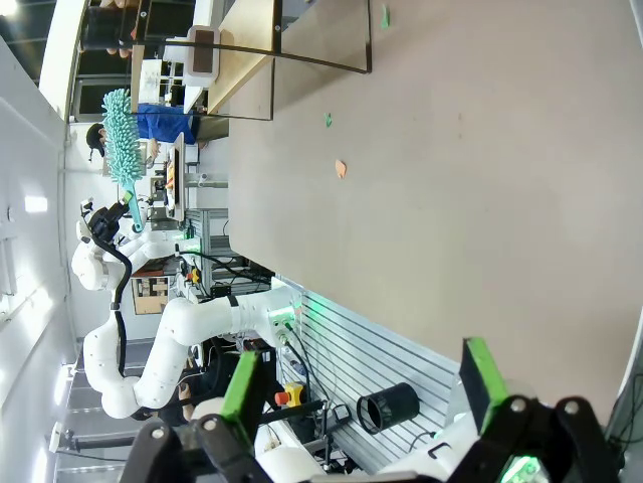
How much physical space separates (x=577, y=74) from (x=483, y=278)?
0.23 meters

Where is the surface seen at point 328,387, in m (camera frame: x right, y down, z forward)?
(0.035, 0.373, 0.962)

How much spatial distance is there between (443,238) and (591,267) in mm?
189

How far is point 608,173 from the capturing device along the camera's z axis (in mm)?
234

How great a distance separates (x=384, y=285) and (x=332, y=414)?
0.55 m

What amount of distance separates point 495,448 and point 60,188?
616.0cm

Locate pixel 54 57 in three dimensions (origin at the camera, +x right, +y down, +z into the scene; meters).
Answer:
(-3.510, -2.611, 3.508)

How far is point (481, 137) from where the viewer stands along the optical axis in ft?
1.17

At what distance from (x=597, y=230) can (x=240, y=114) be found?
3.319 ft

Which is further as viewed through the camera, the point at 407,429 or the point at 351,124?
the point at 407,429

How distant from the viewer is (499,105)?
0.33 metres

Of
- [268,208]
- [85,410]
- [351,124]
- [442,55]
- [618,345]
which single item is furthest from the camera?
[85,410]

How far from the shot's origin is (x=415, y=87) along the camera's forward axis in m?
0.43

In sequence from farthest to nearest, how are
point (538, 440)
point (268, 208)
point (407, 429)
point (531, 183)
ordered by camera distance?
1. point (268, 208)
2. point (407, 429)
3. point (531, 183)
4. point (538, 440)

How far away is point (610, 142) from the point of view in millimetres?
228

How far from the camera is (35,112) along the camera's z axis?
3156mm

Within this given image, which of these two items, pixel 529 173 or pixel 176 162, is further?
pixel 176 162

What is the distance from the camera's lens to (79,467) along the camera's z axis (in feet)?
9.23

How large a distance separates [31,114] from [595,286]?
15.444 ft

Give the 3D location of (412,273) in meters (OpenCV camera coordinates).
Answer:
(0.129, 0.028, 0.476)

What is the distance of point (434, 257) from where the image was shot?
17.18 inches

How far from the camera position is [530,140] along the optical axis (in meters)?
0.30
